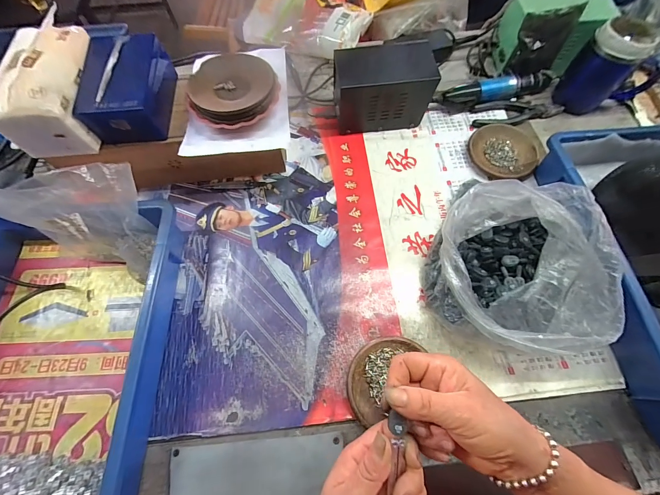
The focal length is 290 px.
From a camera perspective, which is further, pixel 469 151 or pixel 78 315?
pixel 469 151

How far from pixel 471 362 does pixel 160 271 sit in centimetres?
42.0

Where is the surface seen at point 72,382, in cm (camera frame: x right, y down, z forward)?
(-33.6, 17.5, 38.3)

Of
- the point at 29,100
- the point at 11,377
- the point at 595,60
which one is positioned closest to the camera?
the point at 29,100

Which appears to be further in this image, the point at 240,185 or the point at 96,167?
the point at 240,185

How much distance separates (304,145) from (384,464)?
47.8 cm

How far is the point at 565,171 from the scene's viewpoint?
16.55 inches

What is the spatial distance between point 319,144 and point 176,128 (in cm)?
23.3

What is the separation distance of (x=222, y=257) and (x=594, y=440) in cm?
53.7

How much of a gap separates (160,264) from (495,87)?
628mm

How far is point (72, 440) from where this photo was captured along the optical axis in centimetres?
35.5

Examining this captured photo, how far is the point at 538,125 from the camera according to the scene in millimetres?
545

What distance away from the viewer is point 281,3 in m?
0.615

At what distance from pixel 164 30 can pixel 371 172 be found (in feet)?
5.832

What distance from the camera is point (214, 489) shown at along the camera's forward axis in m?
0.333

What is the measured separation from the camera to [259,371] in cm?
39.0

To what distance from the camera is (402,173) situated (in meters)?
0.511

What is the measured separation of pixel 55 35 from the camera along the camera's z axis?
1.244 feet

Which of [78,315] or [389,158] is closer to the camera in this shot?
[78,315]

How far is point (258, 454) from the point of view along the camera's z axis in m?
0.348

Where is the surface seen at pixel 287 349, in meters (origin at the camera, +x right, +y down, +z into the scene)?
(-0.058, 0.139, 0.400)

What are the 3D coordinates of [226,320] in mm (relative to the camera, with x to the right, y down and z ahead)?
(-148, 104, 419)

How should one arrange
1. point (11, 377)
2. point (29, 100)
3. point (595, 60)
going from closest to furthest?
1. point (29, 100)
2. point (11, 377)
3. point (595, 60)
